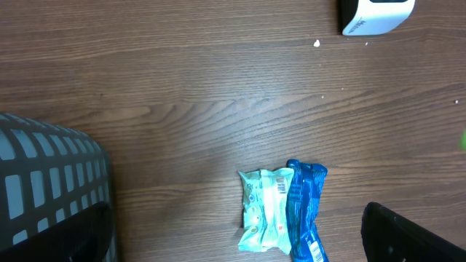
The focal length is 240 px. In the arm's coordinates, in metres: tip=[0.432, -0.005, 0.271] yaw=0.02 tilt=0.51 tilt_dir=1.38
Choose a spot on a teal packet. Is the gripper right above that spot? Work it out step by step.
Teal packet: pixel (266, 184)
Where the gripper would land: (212, 159)
Error right in the picture ≈ 0.079 m
Error up in the picture ≈ -0.035 m
Picture right, in the arm's axes = (cos(yaw), sin(yaw)) = (cos(0.02), sin(0.02)) = (1.000, 0.020)
Picture up, in the arm's axes = (-sin(yaw), cos(yaw)) = (-0.020, 1.000)
Move = error right · picture right + error up · picture up = 0.079 · (1.000, 0.020) + (-0.035) · (-0.020, 1.000) = (0.080, -0.033) m
New position = tip + move = (0.432, -0.005) + (0.080, -0.033) = (0.512, -0.038) m
Length of the move = √(0.080² + (-0.033)²) = 0.087 m
Lined up (within 0.02 m)? 0.087 ≥ 0.02, so no
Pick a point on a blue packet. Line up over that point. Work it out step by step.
Blue packet: pixel (303, 213)
Where the gripper would land: (212, 159)
Error right in the picture ≈ 0.134 m
Error up in the picture ≈ -0.077 m
Picture right, in the arm's axes = (cos(yaw), sin(yaw)) = (cos(0.02), sin(0.02)) = (1.000, 0.020)
Picture up, in the arm's axes = (-sin(yaw), cos(yaw)) = (-0.020, 1.000)
Move = error right · picture right + error up · picture up = 0.134 · (1.000, 0.020) + (-0.077) · (-0.020, 1.000) = (0.136, -0.074) m
New position = tip + move = (0.432, -0.005) + (0.136, -0.074) = (0.568, -0.079) m
Length of the move = √(0.136² + (-0.074)²) = 0.155 m
Lined up before the move (within 0.02 m)? 0.155 ≥ 0.02, so no
